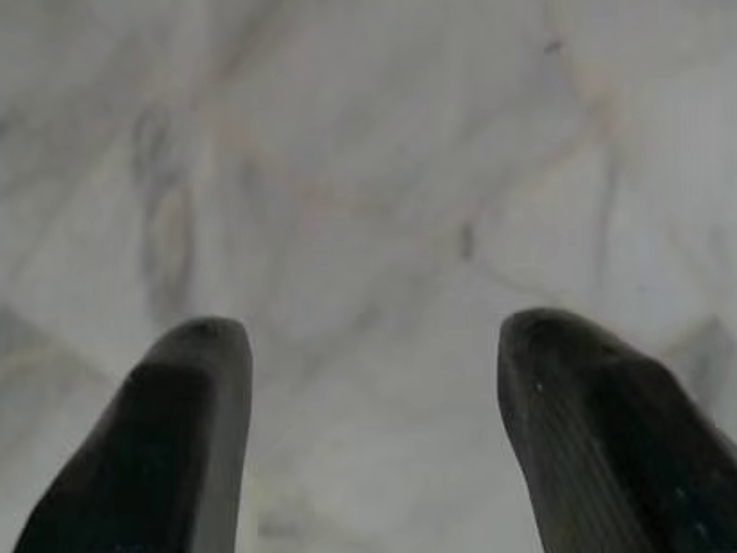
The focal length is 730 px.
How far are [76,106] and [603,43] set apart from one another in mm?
634

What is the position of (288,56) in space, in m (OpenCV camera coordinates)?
(-0.093, -0.255, 0.837)

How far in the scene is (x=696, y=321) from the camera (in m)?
0.650

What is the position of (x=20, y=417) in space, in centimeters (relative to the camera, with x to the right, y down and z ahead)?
(-45.6, 18.5, 91.9)

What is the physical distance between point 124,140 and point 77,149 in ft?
0.234

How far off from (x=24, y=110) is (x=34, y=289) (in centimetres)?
24.0

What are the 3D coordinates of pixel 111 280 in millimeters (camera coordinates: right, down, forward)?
(-319, 4, 881)

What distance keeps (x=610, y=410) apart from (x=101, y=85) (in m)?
0.942

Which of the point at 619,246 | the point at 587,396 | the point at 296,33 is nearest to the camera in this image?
the point at 587,396

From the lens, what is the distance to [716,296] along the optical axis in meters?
0.647

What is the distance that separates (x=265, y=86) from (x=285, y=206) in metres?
0.146

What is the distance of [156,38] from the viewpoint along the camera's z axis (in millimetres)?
880

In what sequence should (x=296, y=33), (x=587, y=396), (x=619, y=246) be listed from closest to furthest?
(x=587, y=396) < (x=619, y=246) < (x=296, y=33)

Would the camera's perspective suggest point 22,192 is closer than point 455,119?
No

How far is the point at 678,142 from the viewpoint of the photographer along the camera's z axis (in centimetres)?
66.7

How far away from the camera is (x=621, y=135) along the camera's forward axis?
685mm

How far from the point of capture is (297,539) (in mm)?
775

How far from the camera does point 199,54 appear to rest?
86.4 cm

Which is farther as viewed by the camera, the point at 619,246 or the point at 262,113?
the point at 262,113

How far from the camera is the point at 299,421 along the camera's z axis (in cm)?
78.4

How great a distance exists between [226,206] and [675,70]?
0.483 meters

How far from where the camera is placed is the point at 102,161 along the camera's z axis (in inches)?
35.23
